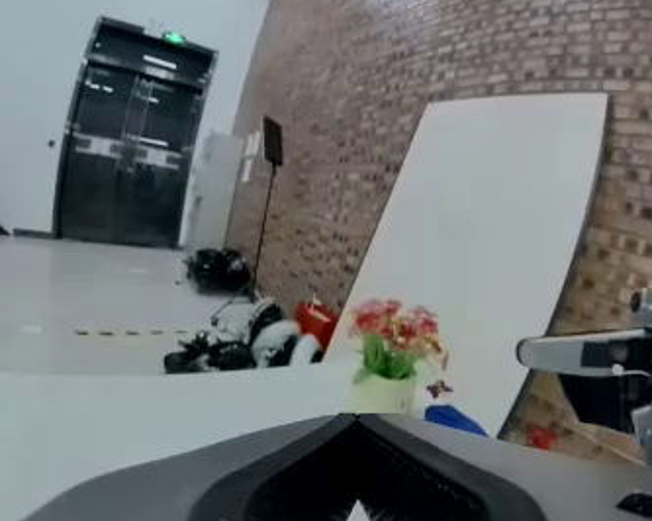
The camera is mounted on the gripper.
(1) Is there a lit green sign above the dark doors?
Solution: Yes, there is.
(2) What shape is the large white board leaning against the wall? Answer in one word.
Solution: Rectangular
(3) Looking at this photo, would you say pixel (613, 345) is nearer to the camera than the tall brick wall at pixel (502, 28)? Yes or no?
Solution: yes
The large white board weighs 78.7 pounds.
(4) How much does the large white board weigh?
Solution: The large white board weighs 78.7 pounds.
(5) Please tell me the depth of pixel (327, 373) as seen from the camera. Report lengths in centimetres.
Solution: 56 centimeters
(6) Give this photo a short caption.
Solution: Potted flowers in a brick-walled room
